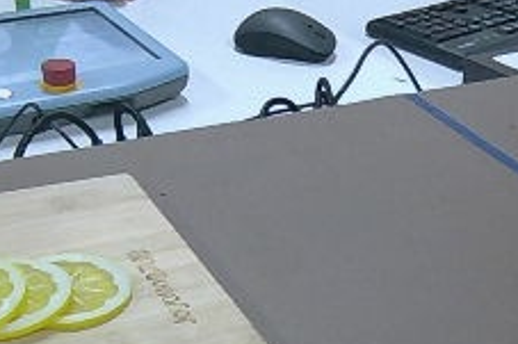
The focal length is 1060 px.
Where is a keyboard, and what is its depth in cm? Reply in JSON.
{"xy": [464, 30], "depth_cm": 115.1}
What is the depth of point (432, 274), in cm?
54.8
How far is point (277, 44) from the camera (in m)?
1.084
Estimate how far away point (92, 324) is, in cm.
45.3
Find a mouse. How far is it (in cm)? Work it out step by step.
Location: (272, 33)
Endpoints: (239, 29), (334, 38)
Apparent size = sqrt((334 - 239)^2 + (38 - 29)^2) = 95 px
Real size: about 9.8 cm
Distance from the camera = focal length * real size / apparent size = 1060 * 9.8 / 95 = 109.3 cm
